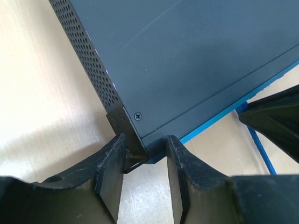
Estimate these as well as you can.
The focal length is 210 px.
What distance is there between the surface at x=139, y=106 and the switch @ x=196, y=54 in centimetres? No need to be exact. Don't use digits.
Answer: Seven centimetres.
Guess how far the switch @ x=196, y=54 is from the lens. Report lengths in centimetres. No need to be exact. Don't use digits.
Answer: Seventeen centimetres.
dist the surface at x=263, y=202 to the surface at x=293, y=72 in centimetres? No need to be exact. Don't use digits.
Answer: Thirty-four centimetres.
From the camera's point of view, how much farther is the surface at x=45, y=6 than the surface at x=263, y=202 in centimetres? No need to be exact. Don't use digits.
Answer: Thirteen centimetres.
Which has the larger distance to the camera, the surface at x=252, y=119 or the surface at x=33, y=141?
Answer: The surface at x=252, y=119.
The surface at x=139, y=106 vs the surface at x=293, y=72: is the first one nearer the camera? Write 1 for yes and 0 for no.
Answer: 1
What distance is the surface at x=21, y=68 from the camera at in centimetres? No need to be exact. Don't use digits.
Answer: Fifteen centimetres.
